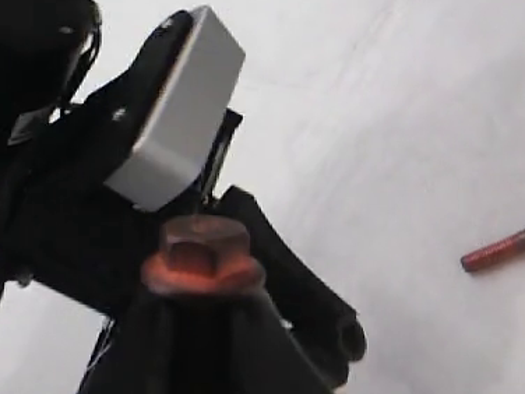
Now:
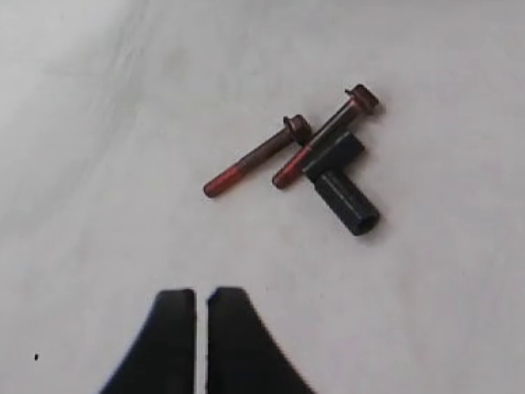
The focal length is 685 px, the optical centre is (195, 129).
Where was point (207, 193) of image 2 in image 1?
[465, 266]
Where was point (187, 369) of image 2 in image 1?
on the gripper
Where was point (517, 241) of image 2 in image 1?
out of view
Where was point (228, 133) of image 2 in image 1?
[495, 191]
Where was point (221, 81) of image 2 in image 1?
[488, 123]
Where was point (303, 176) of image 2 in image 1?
out of view
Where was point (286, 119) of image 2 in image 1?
out of view
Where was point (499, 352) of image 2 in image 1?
out of view
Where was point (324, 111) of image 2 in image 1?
out of view
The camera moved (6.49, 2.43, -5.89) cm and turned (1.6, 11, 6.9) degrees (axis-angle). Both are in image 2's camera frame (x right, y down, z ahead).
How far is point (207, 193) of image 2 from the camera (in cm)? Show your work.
Match in image 1: (465, 266)
Lens distortion: small
Without the rotation = (465, 266) rotated by (-1.6, -11, -6.9) degrees = (338, 254)
Shift in x = 338 − 207 = 131 px
Pixels from centre = 338 − 195 = 143 px
Depth = (focal length × move right − pixels from centre × move ahead) / shift = (685 × 6.49 − 143 × (-5.89)) / 131 = (4445.65 − (-842.27)) / 131 = 5287.92 / 131 = 40.4 cm
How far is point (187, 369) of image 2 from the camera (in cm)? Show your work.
Match in image 1: it moves with the camera, so can't triangulate
Depth ≈ 9.2 cm
